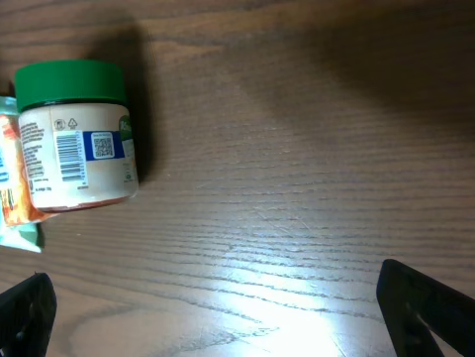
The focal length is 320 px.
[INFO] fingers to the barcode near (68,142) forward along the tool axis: 97 millimetres
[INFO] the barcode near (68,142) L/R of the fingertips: left
